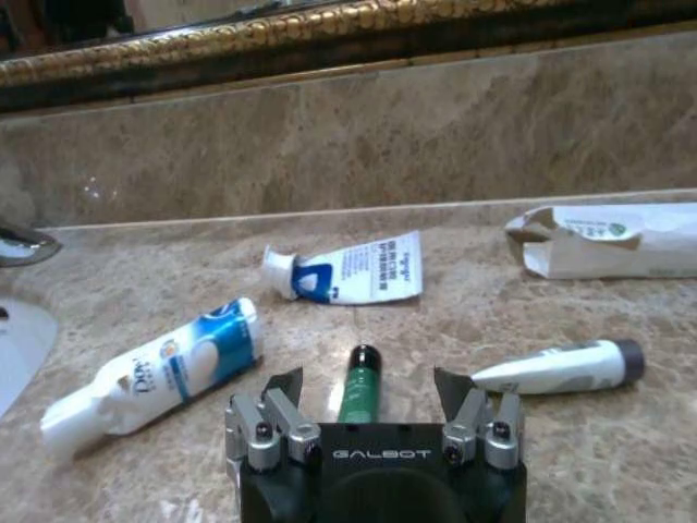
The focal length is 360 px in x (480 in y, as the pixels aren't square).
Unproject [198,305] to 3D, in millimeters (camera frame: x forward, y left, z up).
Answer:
(352, 152, -27)

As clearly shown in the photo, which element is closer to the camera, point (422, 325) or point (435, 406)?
point (435, 406)

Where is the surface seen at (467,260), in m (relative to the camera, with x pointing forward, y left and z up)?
(0.347, -0.115, 0.006)

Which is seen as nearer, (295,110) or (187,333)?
(187,333)

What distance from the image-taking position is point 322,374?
267 millimetres

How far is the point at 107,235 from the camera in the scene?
0.499m

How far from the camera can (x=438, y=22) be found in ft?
1.175

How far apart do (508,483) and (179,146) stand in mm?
475

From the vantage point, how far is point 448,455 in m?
0.127

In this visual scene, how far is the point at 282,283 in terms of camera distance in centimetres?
32.5

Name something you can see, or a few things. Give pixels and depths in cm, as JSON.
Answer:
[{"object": "glossy plastic white tube", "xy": [151, 373], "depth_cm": 23.7}]

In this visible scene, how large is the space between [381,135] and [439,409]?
26.4 centimetres

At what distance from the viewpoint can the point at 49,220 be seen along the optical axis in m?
0.535

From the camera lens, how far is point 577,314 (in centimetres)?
27.7

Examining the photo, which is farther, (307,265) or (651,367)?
(307,265)

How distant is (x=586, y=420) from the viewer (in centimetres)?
21.3

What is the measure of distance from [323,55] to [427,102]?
0.122 metres

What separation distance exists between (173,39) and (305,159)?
0.178 metres
